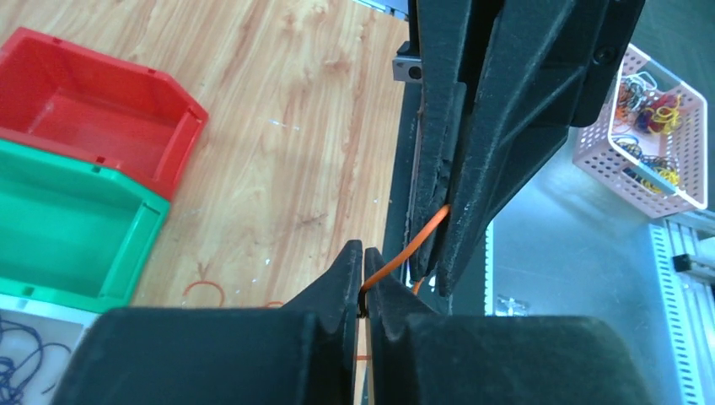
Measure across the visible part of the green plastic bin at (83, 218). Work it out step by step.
Actual size ~ 12.2 cm
Opposite edges: (51, 302), (87, 163)
Size in the image = sqrt((87 - 51)**2 + (302 - 163)**2) = 144 px
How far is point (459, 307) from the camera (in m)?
0.479
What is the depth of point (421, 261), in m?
0.090
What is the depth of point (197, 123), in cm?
42.5
